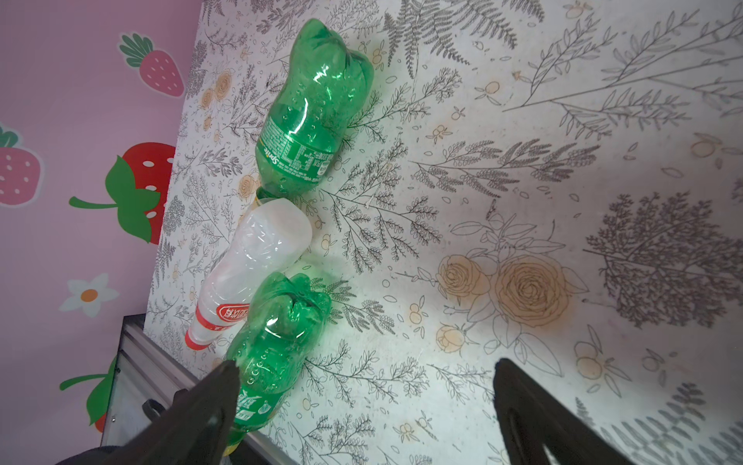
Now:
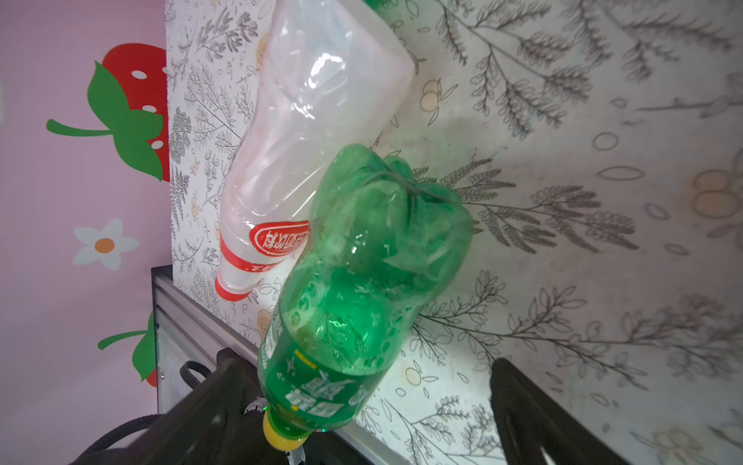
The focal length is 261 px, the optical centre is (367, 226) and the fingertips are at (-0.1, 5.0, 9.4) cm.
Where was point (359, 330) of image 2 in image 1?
[267, 369]
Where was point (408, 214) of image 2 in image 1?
[290, 313]
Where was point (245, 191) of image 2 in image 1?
[218, 286]
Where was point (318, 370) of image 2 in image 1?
[242, 390]
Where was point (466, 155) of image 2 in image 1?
[338, 276]
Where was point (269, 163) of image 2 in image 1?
[232, 275]
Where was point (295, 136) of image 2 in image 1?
[247, 267]
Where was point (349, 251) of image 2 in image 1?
[263, 328]
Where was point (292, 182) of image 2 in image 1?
[243, 285]
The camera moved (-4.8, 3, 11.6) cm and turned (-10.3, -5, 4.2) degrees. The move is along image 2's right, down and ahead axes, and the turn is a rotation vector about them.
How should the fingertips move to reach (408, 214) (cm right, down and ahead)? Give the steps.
Match in image 1: (290, 313)
Lens distortion: small
With the camera's turn undone = (290, 313) rotated by (10.3, 5, -4.2) degrees = (321, 266)
Shift in x = 321 − 408 = -87 px
Pixels from centre = 321 − 367 = -46 px
Depth = (focal length × move right − pixels from centre × move ahead) / shift = (261 × (-4.8) − (-46) × 11.6) / (-87) = (-1252.8 − (-533.6)) / (-87) = -719.2 / (-87) = 8.3 cm
Right of the camera = (x − centre x) × depth / focal length = (408 − 367) × 8.3 / 261 = 1.3 cm
Down from the camera = (y − centre y) × depth / focal length = (214 − 226) × 8.3 / 261 = -0.4 cm
Offset = (right, down, depth) − fingertips = (1.3, -0.4, 8.3) − (-0.1, 5.0, 9.4) = (1.4, -5.4, -1.1) cm
Is that point where the fingertips would close? no
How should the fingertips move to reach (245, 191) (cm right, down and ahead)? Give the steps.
Match in image 1: (218, 286)
Lens distortion: small, but non-square pixels can throw off triangulation
Depth ≈ 12.5 cm
Right of the camera = (x − centre x) × depth / focal length = (245 − 367) × 12.5 / 261 = -5.8 cm
Down from the camera = (y − centre y) × depth / focal length = (191 − 226) × 12.5 / 261 = -1.7 cm
Offset = (right, down, depth) − fingertips = (-5.8, -1.7, 12.5) − (-0.1, 5.0, 9.4) = (-5.7, -6.7, 3.1) cm
Is that point where the fingertips would close? no
